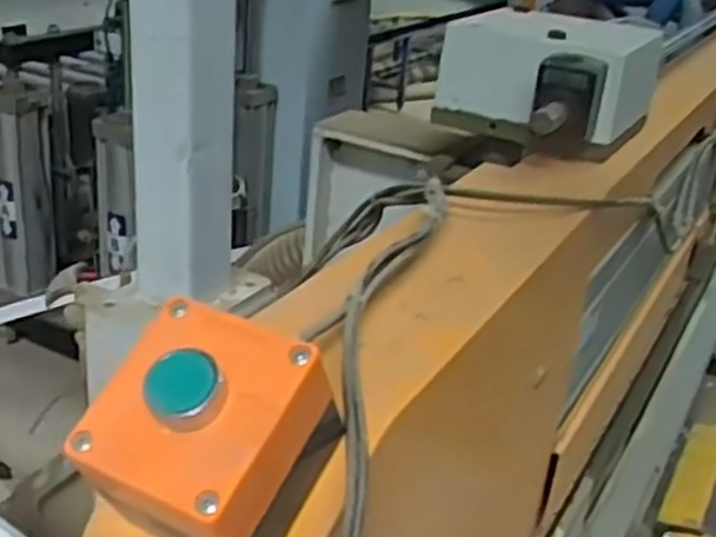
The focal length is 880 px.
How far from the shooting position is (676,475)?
2501 mm

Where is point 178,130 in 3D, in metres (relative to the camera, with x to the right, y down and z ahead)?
(-0.139, -0.107, 0.683)

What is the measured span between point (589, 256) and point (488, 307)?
0.774 feet

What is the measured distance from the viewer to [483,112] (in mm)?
778

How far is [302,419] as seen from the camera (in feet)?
1.103

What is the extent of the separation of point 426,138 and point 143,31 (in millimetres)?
293

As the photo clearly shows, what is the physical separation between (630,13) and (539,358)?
1.216 m

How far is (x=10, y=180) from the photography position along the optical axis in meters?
2.493

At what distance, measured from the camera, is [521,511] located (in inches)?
31.25

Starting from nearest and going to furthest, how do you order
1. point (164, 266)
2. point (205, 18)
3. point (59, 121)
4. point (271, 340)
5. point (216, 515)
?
point (216, 515)
point (271, 340)
point (205, 18)
point (164, 266)
point (59, 121)

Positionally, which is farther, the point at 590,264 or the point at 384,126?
the point at 384,126

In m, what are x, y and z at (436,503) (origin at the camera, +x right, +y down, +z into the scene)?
(0.073, 0.219, 0.824)

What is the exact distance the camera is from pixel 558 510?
36.00 inches

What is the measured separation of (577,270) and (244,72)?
2.104 metres

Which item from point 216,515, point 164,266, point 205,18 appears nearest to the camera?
point 216,515

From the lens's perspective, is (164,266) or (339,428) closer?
(339,428)

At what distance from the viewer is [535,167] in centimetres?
73.2

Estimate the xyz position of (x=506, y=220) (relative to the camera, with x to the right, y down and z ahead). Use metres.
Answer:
(0.100, -0.032, 0.597)

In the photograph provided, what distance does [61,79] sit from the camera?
2576 millimetres

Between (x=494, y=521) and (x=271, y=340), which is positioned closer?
(x=271, y=340)

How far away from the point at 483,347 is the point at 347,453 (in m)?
0.440

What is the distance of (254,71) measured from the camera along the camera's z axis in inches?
104.89

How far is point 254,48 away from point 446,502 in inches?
81.25
